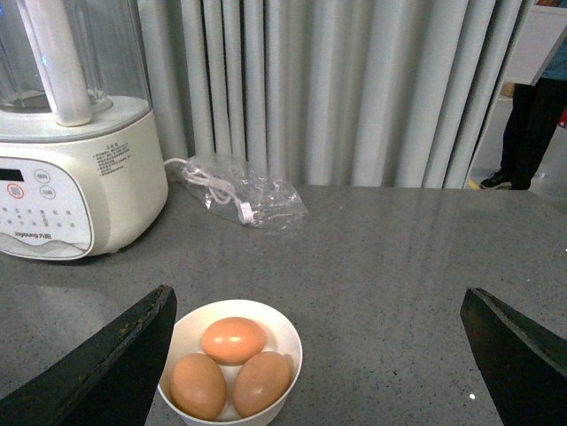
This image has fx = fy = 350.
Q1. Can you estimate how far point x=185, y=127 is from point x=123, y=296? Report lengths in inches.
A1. 13.6 in

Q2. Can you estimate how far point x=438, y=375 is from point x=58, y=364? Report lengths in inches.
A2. 13.2 in

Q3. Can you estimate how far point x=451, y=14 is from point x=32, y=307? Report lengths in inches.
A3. 26.3 in

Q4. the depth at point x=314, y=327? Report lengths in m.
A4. 0.369 m

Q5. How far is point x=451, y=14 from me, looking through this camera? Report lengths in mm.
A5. 509 mm

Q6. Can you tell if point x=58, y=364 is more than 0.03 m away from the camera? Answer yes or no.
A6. Yes

